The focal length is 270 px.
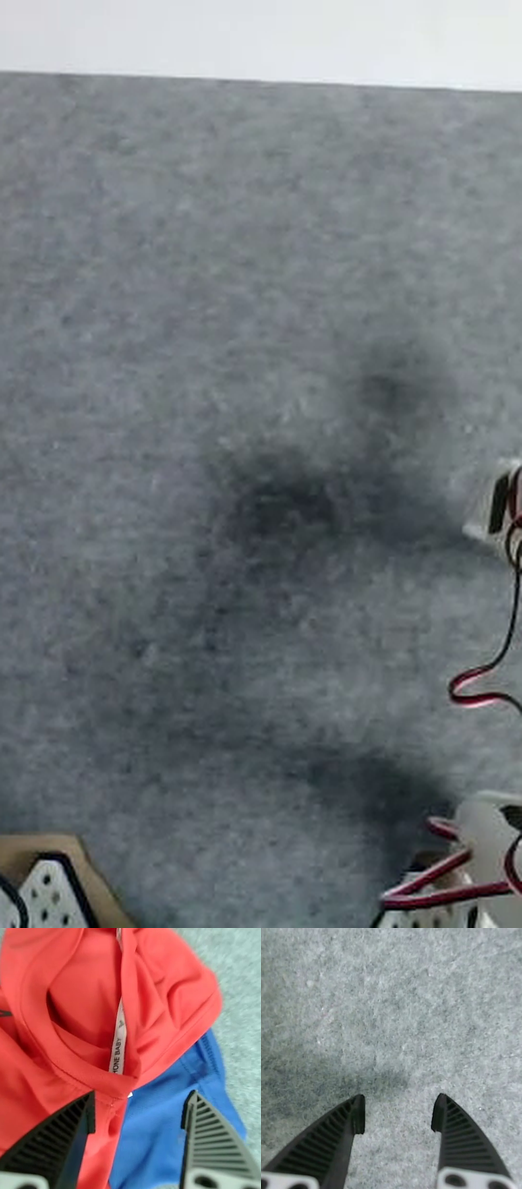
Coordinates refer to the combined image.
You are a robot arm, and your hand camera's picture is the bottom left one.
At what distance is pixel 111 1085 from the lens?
14.8 centimetres

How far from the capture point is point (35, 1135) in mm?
91

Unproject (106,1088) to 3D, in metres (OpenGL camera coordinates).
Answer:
(-0.013, -0.017, -0.147)

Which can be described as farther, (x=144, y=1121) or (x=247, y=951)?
(x=247, y=951)

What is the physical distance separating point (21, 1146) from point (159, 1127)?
128 millimetres

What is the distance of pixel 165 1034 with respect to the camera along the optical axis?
0.197m

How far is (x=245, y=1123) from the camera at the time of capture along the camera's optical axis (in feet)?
0.709

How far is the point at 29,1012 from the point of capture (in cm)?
16.0

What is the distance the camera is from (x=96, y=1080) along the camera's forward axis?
0.487 ft

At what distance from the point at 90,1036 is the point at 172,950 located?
100mm

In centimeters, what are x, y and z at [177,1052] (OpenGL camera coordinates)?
(3.6, 0.4, -21.0)

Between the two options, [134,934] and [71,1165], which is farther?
[134,934]

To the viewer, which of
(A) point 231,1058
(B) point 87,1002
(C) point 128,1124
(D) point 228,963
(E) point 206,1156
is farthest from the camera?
(D) point 228,963

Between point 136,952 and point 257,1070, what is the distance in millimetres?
137

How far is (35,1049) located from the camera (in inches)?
6.18

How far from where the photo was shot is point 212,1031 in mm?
233

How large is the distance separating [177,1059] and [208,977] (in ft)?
0.226
